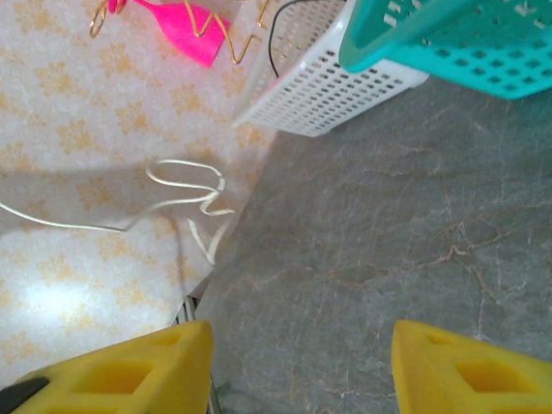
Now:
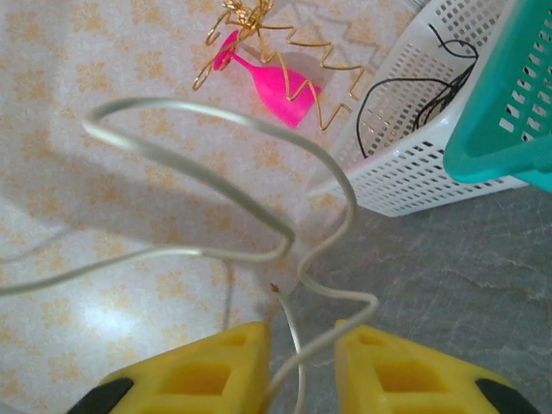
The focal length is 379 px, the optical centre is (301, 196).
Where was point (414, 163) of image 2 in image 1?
[322, 76]
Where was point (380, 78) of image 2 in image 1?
[284, 2]
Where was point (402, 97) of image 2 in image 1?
[309, 20]
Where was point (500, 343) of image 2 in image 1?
[410, 216]
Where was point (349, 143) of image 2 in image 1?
[264, 72]
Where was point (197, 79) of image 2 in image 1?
[93, 24]
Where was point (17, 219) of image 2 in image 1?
out of view
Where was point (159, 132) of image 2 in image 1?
[64, 89]
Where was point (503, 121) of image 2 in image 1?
[386, 16]
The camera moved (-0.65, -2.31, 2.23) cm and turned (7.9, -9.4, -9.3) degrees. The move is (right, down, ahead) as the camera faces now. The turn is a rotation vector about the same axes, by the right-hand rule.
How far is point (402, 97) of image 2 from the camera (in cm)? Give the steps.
Same point in image 1: (309, 20)
Lens distortion: small
Corrected for the turn = (309, 20) rotated by (-7.9, 9.4, 9.3) degrees = (393, 85)
Disparity in y = 85 - 97 = -12 px
Pixels from centre = 85 - 196 = -111 px
Depth = (focal length * move down - pixels from centre * move ahead) / disparity = (379 * (-2.31) - (-111) * 2.23) / (-12) = (-875.49 - (-247.53)) / (-12) = -627.96 / (-12) = 52.3 cm
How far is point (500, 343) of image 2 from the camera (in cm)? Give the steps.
Same point in image 1: (410, 216)
Lens distortion: small
Corrected for the turn = (410, 216) rotated by (-7.9, 9.4, 9.3) degrees = (475, 296)
Disparity in y = 296 - 343 = -47 px
Pixels from centre = 296 - 196 = 100 px
Depth = (focal length * move down - pixels from centre * move ahead) / disparity = (379 * (-2.31) - 100 * 2.23) / (-47) = (-875.49 - 223) / (-47) = -1098.49 / (-47) = 23.4 cm
